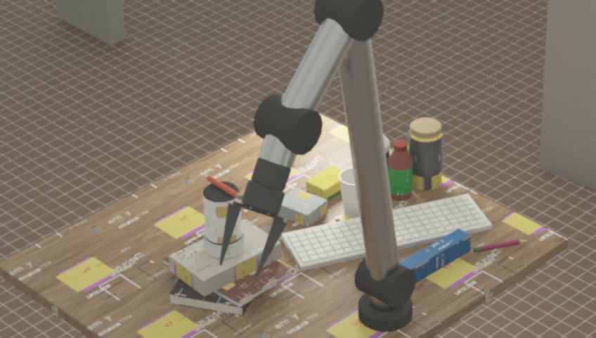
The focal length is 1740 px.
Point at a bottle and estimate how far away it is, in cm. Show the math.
Pixel: (400, 172)
Edges: (400, 140), (400, 201)
Span in pixels = 201 - 140 = 61 px
Actual span ~ 14.0 cm
Depth = focal length * actual span / span in pixels = 1740 * 14.0 / 61 = 399.3 cm
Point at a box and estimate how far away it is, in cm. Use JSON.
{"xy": [303, 207], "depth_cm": 377.7}
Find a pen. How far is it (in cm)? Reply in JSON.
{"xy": [223, 186], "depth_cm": 349.3}
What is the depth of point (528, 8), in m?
6.018
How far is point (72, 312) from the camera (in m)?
3.534
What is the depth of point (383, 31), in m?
5.905
